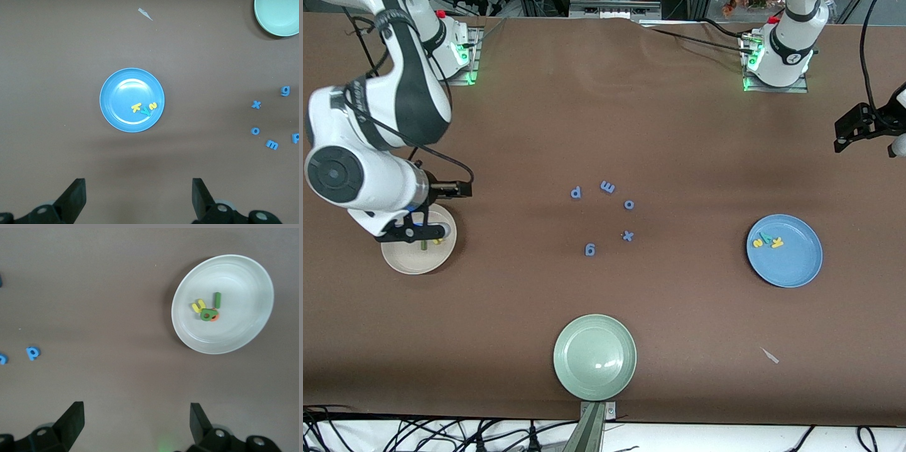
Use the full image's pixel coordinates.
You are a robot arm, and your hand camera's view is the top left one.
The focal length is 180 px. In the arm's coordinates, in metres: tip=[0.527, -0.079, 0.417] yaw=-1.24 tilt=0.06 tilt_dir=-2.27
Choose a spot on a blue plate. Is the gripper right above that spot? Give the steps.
Blue plate: pixel (132, 99)
Where the gripper would land: (143, 115)
Gap right in the image ≈ -0.035 m
Gap up in the image ≈ 0.050 m
Image right, in the arm's axes = (cos(yaw), sin(yaw)) = (cos(-1.24), sin(-1.24)) = (0.325, -0.946)
Image up, in the arm's axes = (-sin(yaw), cos(yaw)) = (0.946, 0.325)
Move = gap right * image right + gap up * image up = -0.035 * (0.325, -0.946) + 0.050 * (0.946, 0.325) = (0.036, 0.049) m
Goal = tip + move = (0.527, -0.079) + (0.036, 0.049) = (0.563, -0.030) m
Length of the move = sqrt(0.036^2 + 0.049^2) = 0.061 m
Lined up (within 0.02 m)? 0.061 >= 0.02, so no
